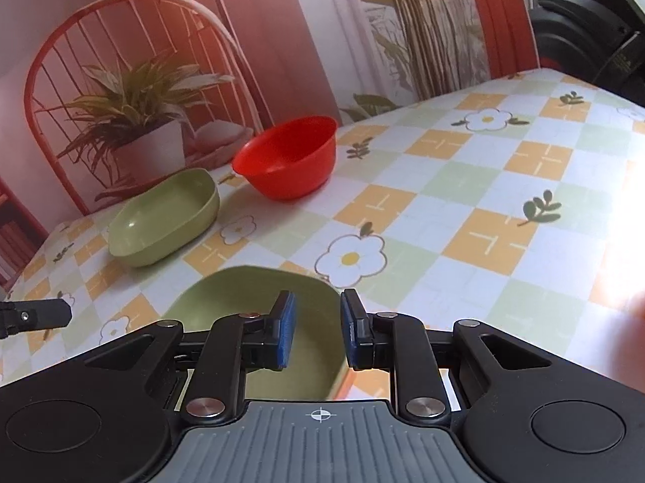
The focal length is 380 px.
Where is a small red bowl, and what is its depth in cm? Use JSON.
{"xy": [282, 175], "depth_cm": 34.3}
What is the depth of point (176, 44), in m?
0.513
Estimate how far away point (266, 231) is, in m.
0.355
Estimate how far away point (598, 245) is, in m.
0.202
